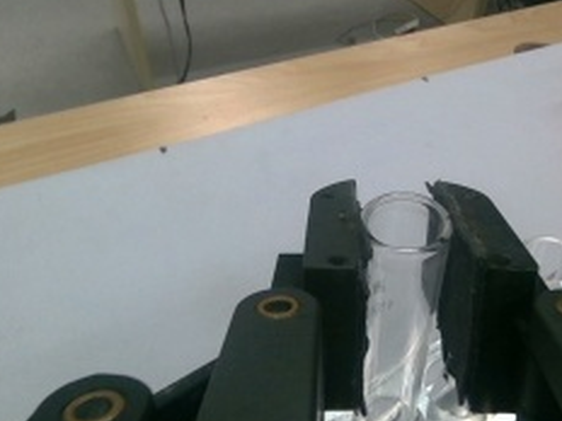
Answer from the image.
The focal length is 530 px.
Next: the spot at 47,54 or the spot at 374,90, which is closer to the camera?
=> the spot at 374,90
Identify whichever of the spot at 320,39 and the spot at 502,274 lies farther from the camera.
=> the spot at 320,39
need distance the spot at 47,54 to the spot at 211,6
=> 0.63m
Find the depth of the spot at 211,6.
=> 2.11m
What's the z-distance of the spot at 509,218 from the camera?
=> 0.28m
